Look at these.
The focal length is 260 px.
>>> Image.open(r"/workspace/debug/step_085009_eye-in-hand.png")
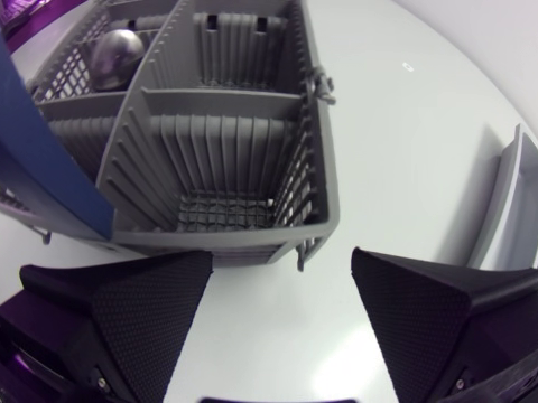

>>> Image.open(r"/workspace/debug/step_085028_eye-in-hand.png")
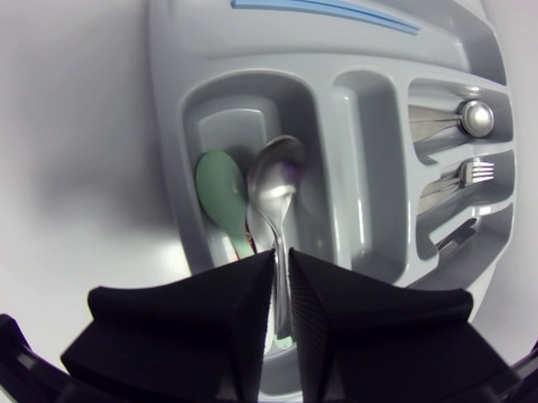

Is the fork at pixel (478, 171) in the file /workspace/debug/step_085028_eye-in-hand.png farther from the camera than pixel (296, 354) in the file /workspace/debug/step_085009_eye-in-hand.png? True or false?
true
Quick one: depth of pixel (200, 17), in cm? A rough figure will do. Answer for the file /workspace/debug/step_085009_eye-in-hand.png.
17
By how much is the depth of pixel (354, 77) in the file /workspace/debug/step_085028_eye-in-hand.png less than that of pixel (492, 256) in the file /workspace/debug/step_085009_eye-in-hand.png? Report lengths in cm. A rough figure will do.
9
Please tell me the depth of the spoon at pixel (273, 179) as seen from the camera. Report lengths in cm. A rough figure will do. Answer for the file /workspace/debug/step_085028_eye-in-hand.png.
11
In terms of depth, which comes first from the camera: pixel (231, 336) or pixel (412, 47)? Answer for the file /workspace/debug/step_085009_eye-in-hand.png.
pixel (231, 336)
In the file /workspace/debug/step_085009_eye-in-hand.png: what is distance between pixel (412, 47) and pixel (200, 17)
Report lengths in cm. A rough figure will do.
36
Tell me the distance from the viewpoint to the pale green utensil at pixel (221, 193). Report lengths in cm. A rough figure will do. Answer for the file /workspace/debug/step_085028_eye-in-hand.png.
12
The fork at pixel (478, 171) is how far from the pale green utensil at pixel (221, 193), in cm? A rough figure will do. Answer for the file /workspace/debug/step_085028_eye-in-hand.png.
28
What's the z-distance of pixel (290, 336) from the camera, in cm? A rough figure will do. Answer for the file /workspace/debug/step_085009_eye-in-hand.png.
16
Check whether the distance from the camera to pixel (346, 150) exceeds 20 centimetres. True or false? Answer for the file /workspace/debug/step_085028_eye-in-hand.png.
false
